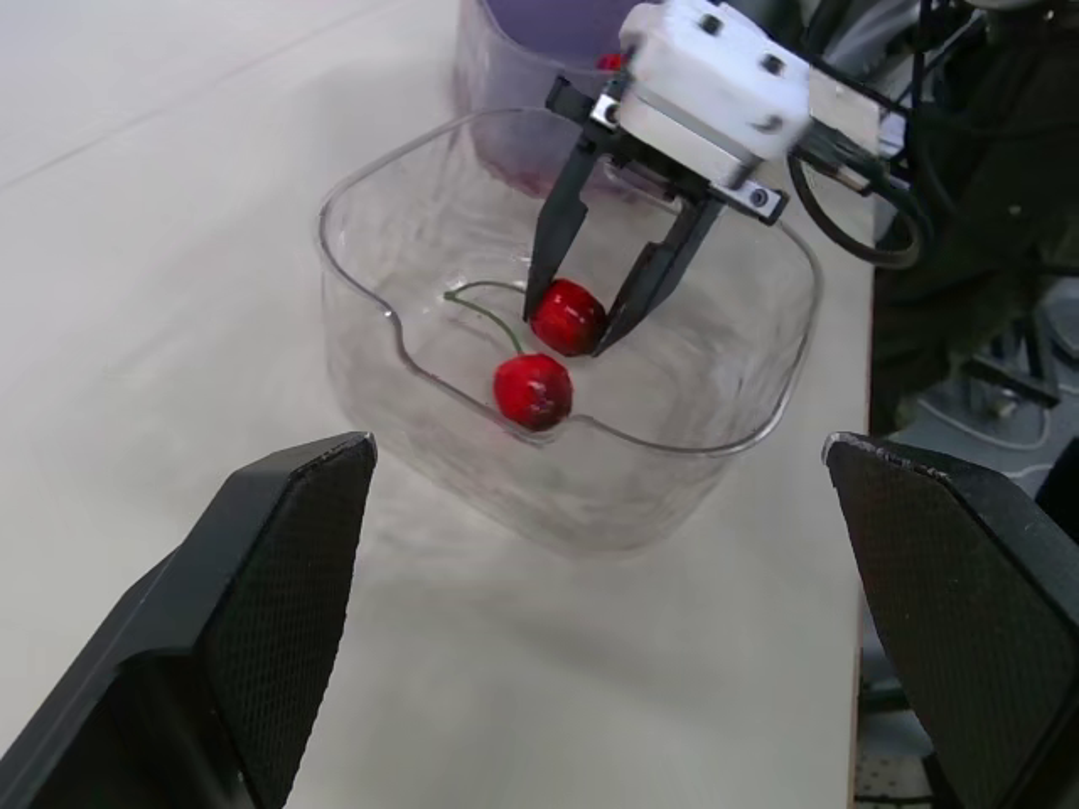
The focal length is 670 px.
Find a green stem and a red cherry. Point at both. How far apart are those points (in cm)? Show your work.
Green stem: pixel (450, 295), depth ≈ 30.6 cm
Red cherry: pixel (533, 388), depth ≈ 25.2 cm
Gap in the image plane ≈ 5.9 cm
Depth gap = 30.6 - 25.2 = 5.4 cm
Straight-line distance = √(gap in the image plane² + depth gap²) = √(5.9² + 5.4²) = 8.0 cm
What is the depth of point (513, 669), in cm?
20.5
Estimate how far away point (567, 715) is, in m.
0.199
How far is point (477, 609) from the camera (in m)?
0.215
